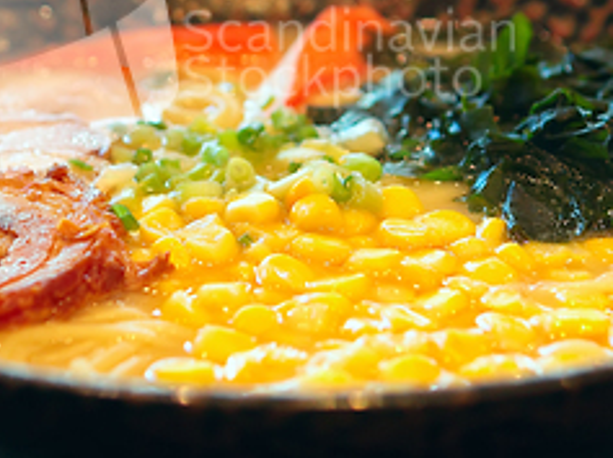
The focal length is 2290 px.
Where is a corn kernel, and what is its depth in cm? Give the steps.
Position in the image: (265, 363)
Edges: (226, 371), (306, 358)
Size in the image = √((306 − 226)² + (371 − 358)²) = 81 px
True size ≈ 1.4 cm
Distance = focal length × true size ÷ size in the image = 2290 × 1.4 ÷ 81 = 39.6 cm
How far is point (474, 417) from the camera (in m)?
0.365
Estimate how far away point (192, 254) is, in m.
0.442
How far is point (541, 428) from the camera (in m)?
0.368
